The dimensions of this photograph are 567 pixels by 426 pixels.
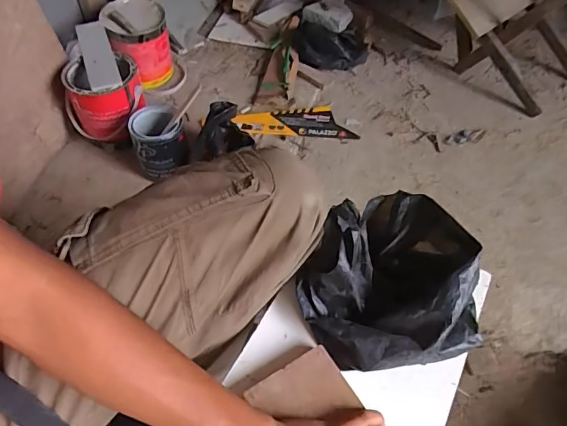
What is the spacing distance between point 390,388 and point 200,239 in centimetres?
27.8

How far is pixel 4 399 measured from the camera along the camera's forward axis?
0.374 meters

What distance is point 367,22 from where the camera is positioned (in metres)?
1.355

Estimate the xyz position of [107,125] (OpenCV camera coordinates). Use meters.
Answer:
(-0.373, -0.185, 0.939)

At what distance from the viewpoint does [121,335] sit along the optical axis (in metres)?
0.348

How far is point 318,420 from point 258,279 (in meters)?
0.150

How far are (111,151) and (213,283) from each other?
69.6 centimetres

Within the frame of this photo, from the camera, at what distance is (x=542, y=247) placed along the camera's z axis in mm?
881

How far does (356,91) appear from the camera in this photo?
3.798ft

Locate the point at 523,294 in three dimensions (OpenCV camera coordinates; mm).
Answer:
(437, 149, 821)

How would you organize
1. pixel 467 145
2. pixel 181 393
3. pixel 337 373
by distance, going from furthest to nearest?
pixel 467 145 > pixel 337 373 > pixel 181 393

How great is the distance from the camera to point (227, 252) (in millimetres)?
412

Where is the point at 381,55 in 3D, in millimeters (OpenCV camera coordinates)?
(274, -439, 1261)

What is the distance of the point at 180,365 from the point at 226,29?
114.9 centimetres

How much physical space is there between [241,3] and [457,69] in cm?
62.9

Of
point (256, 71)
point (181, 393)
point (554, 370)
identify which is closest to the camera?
point (181, 393)

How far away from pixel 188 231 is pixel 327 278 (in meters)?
0.169

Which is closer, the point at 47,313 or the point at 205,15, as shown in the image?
the point at 47,313

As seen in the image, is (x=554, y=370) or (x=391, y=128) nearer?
(x=554, y=370)

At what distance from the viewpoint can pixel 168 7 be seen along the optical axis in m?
1.255

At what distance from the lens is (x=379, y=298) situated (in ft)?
1.718

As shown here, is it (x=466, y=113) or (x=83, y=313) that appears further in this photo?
(x=466, y=113)

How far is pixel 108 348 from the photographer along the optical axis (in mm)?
340
